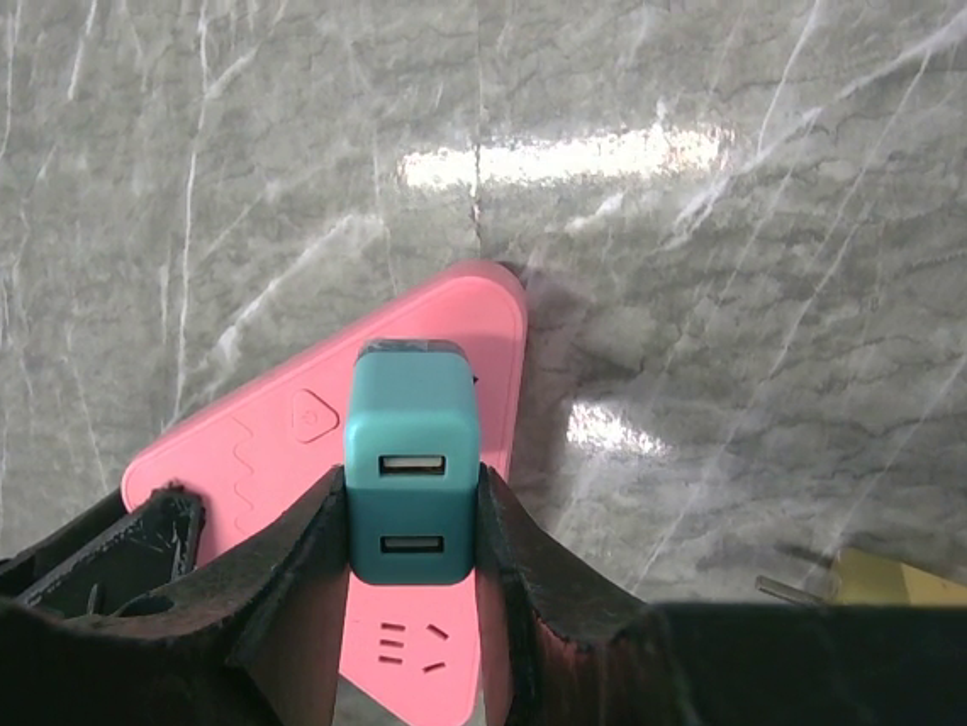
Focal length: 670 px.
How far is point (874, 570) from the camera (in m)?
0.160
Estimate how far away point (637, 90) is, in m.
0.171
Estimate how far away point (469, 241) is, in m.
0.205
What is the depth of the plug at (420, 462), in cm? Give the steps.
True size ≈ 2.5 cm
Edge pixels: (345, 462), (479, 462)
Size in pixels = 479 - 345 = 134 px
Depth = focal length * true size / size in pixels = 670 * 2.5 / 134 = 12.5 cm
